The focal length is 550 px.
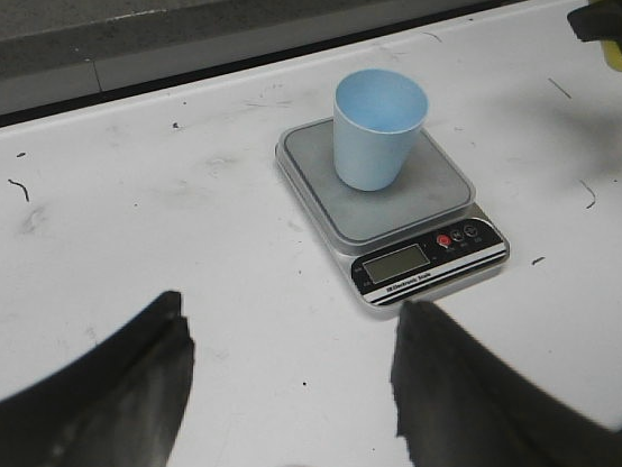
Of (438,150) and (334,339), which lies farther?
(438,150)

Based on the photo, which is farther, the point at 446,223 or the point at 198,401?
the point at 446,223

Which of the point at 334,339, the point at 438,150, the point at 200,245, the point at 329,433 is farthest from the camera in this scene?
the point at 438,150

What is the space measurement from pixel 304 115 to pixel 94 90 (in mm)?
221

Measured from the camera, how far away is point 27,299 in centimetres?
43.6

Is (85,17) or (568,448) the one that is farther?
(85,17)

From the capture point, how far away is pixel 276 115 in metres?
0.587

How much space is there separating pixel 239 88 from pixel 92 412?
0.569 meters

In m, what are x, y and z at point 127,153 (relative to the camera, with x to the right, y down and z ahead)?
(-0.180, -0.079, 0.537)

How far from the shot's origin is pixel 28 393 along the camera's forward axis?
0.076 m

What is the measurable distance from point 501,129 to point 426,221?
197 millimetres

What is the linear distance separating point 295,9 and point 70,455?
1.932 ft

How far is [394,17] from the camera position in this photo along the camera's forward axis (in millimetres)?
682

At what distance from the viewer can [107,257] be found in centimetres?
46.5

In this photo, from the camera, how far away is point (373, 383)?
418 millimetres

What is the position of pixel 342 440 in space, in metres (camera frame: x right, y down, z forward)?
(0.022, 0.144, 0.392)

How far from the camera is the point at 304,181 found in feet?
1.590

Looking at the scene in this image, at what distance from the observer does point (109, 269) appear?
0.458m

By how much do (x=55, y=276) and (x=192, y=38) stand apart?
27.5 centimetres

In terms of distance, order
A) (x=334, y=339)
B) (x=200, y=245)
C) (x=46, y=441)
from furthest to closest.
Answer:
(x=200, y=245)
(x=334, y=339)
(x=46, y=441)

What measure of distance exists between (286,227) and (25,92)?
0.954 feet

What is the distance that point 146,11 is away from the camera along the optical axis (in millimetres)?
517

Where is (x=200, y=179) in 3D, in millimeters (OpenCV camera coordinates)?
(-106, -52, 525)
